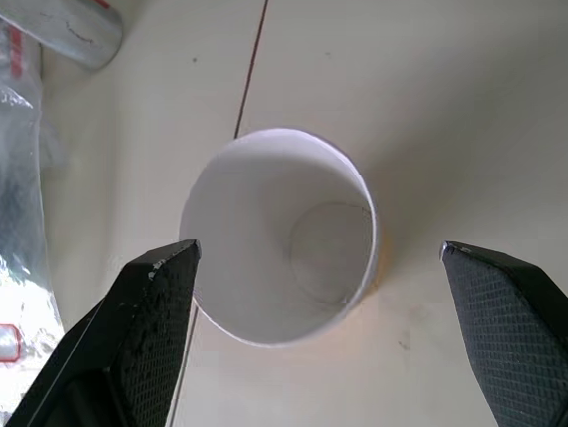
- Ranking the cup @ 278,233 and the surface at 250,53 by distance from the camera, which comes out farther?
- The surface at 250,53.
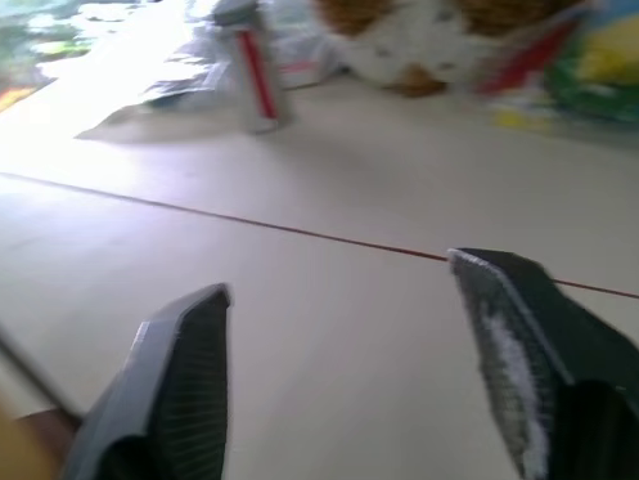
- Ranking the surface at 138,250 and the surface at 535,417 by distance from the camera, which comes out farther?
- The surface at 138,250.
